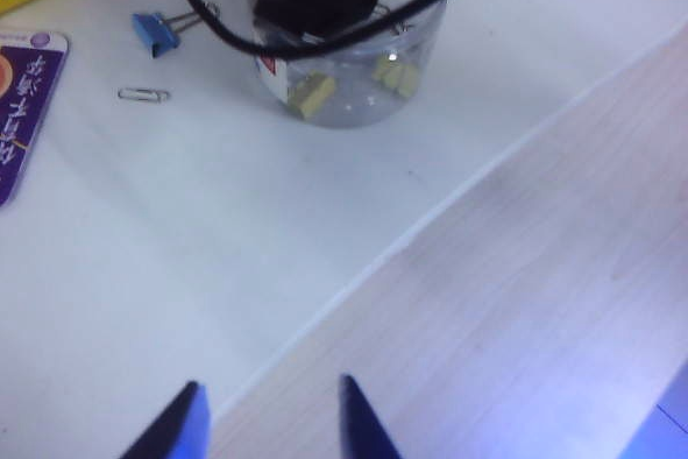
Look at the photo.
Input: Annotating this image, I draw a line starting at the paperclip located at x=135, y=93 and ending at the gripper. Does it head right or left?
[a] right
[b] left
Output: a
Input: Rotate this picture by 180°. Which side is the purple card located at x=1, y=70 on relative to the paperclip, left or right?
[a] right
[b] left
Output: a
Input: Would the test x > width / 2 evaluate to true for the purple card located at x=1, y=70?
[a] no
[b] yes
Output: a
